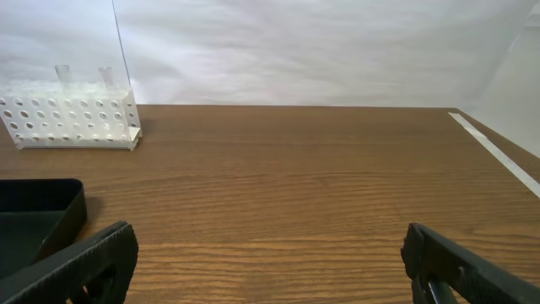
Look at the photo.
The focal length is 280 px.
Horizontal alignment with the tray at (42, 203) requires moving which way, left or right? Left
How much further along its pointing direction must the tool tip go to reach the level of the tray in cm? 14.8 cm
